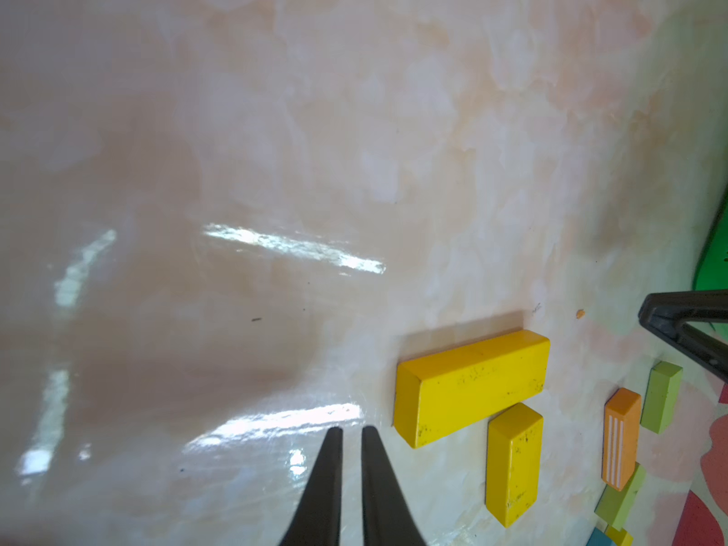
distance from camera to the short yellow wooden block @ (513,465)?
about 17.0 centimetres

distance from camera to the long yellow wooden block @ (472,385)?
about 13.6 centimetres

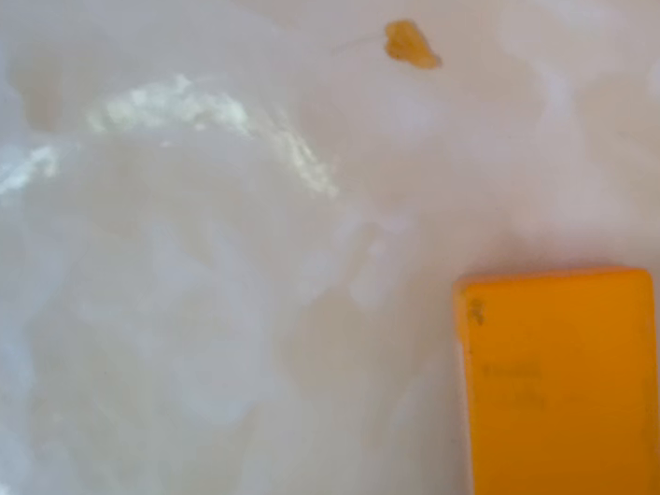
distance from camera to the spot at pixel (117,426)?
about 10.4 centimetres

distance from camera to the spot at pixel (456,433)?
about 10.0 centimetres

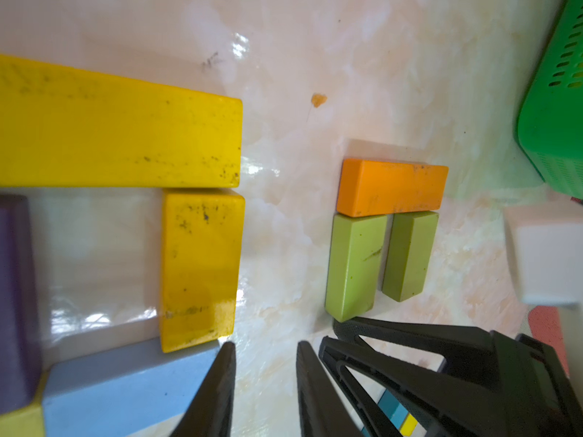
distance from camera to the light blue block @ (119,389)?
about 8.5 centimetres

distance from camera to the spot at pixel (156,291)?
about 9.8 centimetres

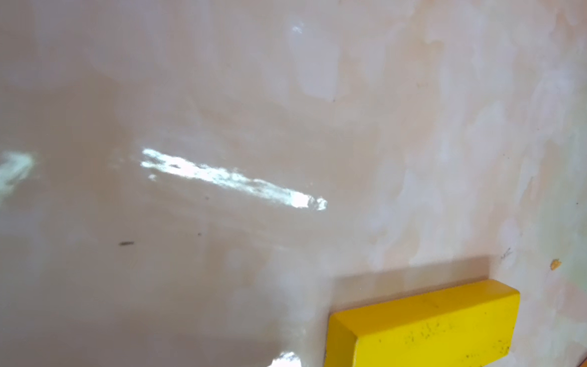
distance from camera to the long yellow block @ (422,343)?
about 10.8 centimetres

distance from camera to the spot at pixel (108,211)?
about 7.5 centimetres

